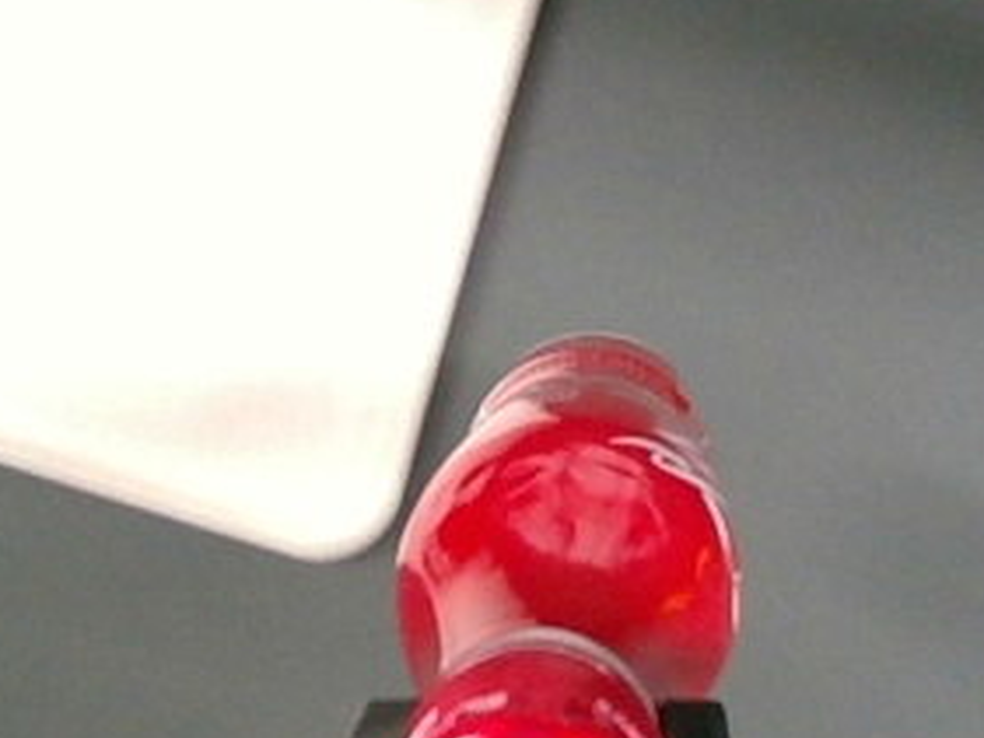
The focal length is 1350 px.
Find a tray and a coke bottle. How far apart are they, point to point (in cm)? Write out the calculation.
Tray: at (120, 75), depth ≈ 51.0 cm
Coke bottle: at (565, 557), depth ≈ 17.5 cm
Difference in the image plane ≈ 21.7 cm
Depth difference = 51.0 − 17.5 = 33.5 cm
Total distance = √(difference in the image plane² + depth difference²) = √(21.7² + 33.5²) = 39.9 cm
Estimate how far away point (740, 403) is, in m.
0.51
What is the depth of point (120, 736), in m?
0.53
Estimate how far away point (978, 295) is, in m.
0.50
